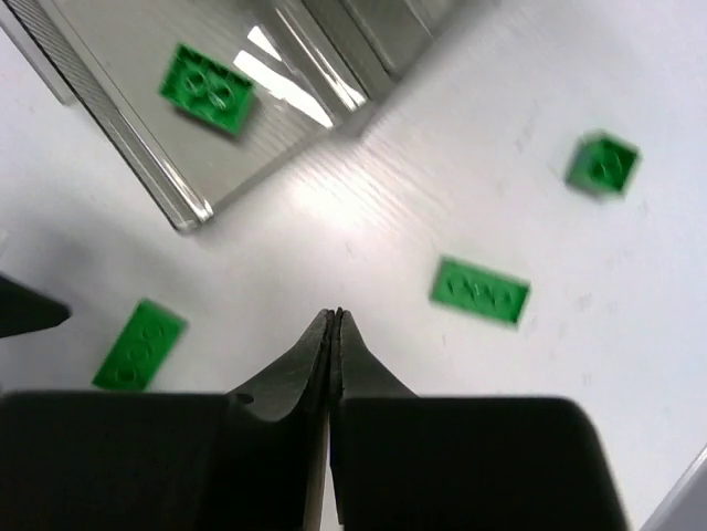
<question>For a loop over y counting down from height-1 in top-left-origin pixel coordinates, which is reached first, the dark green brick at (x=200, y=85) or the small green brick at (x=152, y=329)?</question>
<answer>The small green brick.</answer>
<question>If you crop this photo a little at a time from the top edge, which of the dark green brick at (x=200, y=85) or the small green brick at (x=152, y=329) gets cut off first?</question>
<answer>The dark green brick.</answer>
